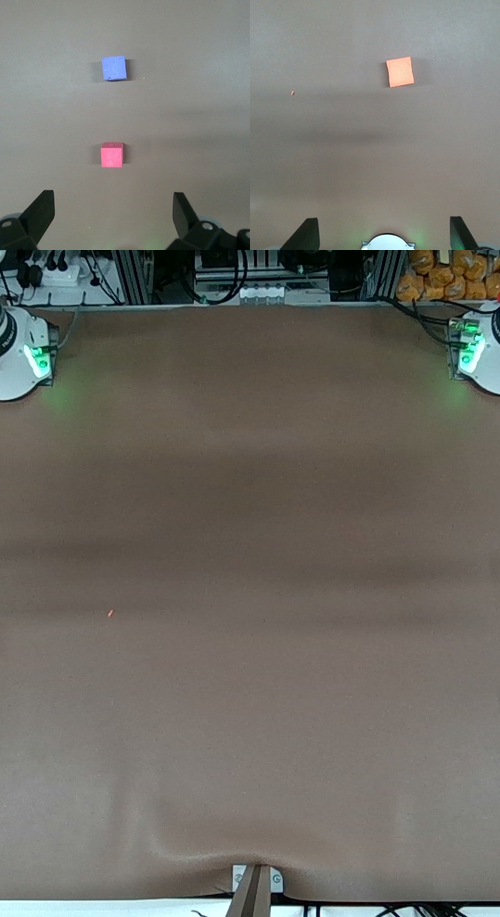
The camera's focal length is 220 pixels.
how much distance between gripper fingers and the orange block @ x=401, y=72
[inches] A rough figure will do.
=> 17
